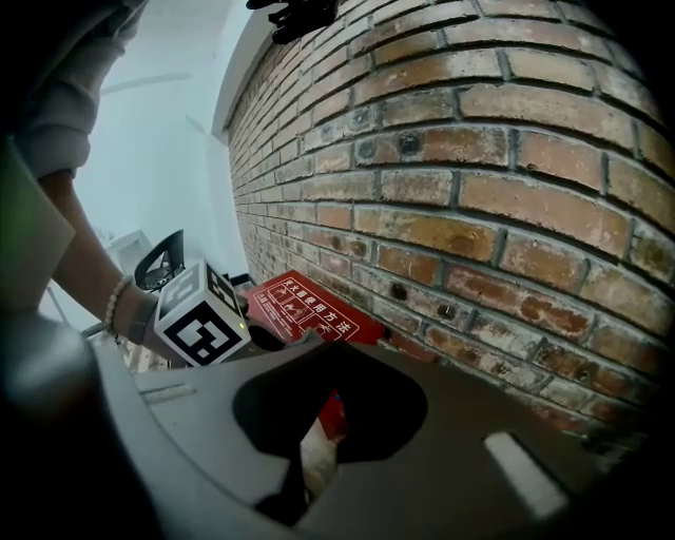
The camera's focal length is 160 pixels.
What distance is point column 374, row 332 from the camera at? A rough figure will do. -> about 0.29 m
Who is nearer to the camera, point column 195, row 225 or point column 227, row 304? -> point column 227, row 304
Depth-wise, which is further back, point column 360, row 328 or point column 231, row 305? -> point column 360, row 328
